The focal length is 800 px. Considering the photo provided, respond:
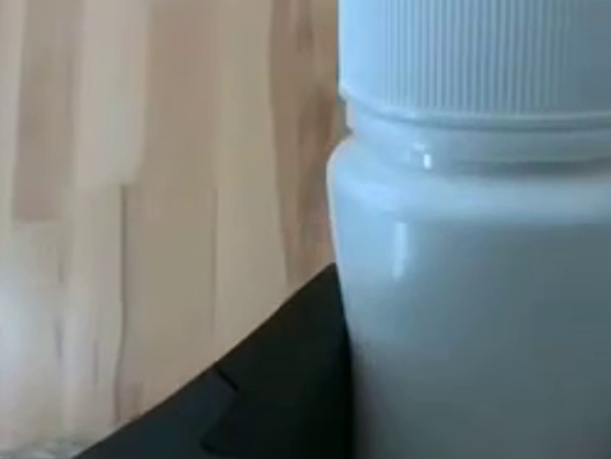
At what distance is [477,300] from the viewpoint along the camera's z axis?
0.240 feet

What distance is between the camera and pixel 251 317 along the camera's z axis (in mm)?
378

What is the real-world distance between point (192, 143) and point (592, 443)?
344mm

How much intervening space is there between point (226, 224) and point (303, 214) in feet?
0.134

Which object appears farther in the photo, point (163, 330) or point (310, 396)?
point (163, 330)

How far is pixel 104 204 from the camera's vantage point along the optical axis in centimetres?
42.7

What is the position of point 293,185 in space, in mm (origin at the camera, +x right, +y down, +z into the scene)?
(-5, -21, 376)

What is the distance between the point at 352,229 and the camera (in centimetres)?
8.1

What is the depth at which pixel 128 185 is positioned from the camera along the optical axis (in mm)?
421

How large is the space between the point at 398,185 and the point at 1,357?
16.20 inches

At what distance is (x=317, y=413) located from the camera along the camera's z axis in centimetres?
7.9

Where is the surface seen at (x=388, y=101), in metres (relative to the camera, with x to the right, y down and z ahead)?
(0.008, -0.012, 0.075)

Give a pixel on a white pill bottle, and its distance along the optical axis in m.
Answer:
[506, 278], 0.072 m

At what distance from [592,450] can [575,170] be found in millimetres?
30

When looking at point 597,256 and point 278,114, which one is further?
point 278,114

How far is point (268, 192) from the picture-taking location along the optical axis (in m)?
0.381

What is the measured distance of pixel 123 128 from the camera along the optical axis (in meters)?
0.428
